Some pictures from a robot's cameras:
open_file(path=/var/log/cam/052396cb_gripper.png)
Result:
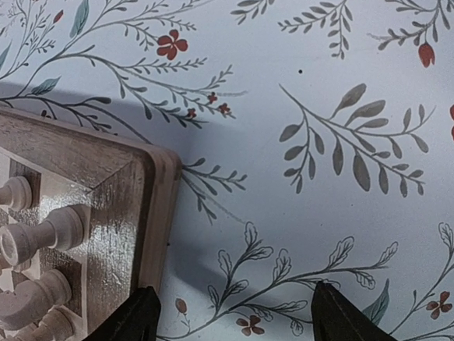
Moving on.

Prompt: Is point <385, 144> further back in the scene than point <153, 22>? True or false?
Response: False

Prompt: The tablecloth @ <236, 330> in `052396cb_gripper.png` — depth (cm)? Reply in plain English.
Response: I'd say 10.5 cm.

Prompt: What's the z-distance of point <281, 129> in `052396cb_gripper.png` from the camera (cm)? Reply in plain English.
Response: It's 9.5 cm away.

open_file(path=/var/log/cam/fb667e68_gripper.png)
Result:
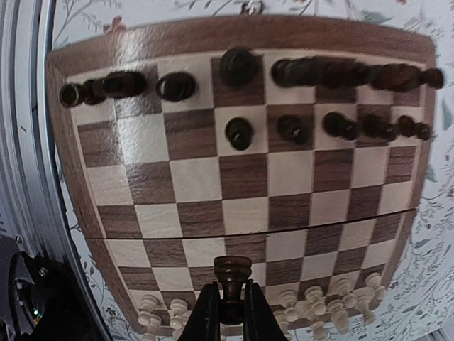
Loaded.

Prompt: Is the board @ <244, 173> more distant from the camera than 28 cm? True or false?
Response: False

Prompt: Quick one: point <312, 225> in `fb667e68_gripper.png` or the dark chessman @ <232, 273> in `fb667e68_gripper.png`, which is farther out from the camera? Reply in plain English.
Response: Point <312, 225> in `fb667e68_gripper.png`, I'd say.

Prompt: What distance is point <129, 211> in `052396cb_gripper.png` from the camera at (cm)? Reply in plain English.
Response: 8.4 cm from the camera.

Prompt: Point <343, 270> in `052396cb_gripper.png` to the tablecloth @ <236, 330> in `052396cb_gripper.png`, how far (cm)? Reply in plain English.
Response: Straight line: 5.4 cm.

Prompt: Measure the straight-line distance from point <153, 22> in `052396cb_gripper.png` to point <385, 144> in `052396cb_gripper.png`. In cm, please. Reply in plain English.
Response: I'd say 11.1 cm.

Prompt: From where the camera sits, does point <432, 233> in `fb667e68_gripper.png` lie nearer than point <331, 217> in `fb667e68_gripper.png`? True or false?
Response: False

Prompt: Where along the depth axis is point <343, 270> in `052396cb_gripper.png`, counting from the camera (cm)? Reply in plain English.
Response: It's about 9.2 cm away.

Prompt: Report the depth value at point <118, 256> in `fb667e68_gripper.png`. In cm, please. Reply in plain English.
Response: Depth: 17.4 cm.

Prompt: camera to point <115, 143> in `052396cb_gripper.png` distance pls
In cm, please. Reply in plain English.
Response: About 8.5 cm from the camera.

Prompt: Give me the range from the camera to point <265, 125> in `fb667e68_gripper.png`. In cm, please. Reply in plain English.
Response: 14.2 cm or so.

